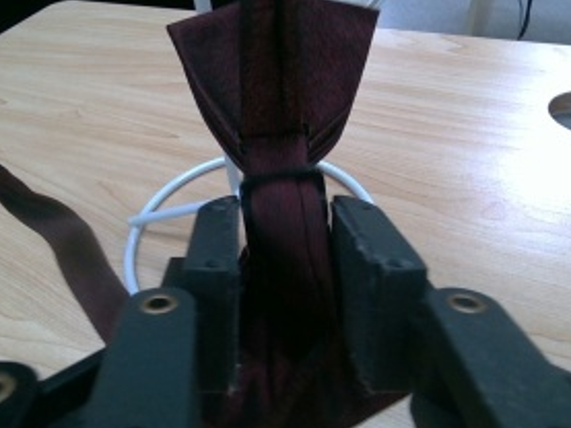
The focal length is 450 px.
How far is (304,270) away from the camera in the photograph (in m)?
0.094

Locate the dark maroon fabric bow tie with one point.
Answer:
(275,79)

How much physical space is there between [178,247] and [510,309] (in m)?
0.160

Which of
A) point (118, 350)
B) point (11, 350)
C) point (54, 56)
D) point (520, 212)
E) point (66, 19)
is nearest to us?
point (118, 350)

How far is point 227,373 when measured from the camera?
0.075 meters

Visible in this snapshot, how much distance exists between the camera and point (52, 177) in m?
0.287

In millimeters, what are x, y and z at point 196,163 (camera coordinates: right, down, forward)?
(-57, -32, 284)

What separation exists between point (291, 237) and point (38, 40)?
474mm

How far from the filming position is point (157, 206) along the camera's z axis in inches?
10.19

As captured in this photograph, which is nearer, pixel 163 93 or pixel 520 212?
pixel 520 212

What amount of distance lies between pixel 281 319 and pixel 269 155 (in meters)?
0.037

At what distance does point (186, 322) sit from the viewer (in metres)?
0.064

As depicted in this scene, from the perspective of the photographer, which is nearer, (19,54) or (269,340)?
(269,340)

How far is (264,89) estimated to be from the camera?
0.333 ft

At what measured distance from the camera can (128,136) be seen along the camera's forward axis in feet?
1.020

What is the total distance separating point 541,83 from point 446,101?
6.6 centimetres

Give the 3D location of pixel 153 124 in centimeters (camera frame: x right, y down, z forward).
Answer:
(-9.6, -6.5, 31.8)

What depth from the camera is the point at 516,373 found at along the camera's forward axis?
5.7 cm
